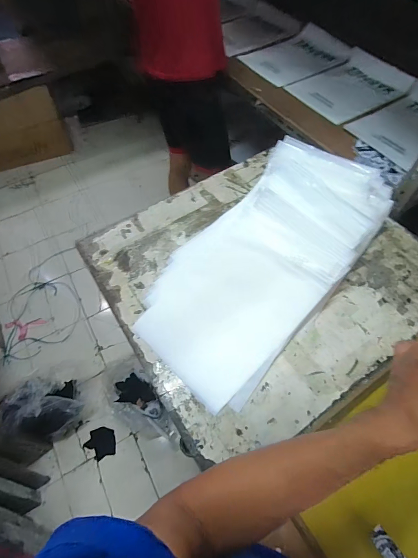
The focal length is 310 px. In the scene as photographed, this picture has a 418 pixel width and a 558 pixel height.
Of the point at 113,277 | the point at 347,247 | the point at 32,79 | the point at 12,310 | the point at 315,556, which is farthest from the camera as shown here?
the point at 32,79

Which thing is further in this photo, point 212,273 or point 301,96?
point 301,96

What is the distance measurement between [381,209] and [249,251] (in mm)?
313

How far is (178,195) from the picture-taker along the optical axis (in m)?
0.867

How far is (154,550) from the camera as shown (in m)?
0.224

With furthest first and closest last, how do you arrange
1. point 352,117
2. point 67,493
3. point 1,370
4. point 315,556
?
point 1,370
point 67,493
point 352,117
point 315,556

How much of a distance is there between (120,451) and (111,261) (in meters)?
0.864

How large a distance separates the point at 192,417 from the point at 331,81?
44.13 inches

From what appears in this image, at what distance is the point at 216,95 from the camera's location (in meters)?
1.112

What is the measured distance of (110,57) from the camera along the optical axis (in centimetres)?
212.0

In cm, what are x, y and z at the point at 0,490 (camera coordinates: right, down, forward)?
(-64.0, 65.0, 96.3)

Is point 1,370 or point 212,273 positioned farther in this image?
point 1,370

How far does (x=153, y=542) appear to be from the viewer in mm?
227

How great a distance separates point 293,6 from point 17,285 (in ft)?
5.893

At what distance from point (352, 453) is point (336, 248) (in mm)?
457

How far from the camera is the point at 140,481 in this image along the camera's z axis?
1.162 metres

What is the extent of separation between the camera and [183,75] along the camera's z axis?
1.007 m

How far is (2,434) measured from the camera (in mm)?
1019

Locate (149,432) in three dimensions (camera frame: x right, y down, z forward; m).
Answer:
(-0.236, 0.612, 1.249)

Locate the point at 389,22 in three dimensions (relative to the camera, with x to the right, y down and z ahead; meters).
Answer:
(0.561, -0.795, 0.974)

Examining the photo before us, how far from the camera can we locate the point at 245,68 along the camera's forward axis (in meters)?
1.118

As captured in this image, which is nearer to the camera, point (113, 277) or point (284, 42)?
point (113, 277)

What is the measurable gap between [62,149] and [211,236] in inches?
71.62
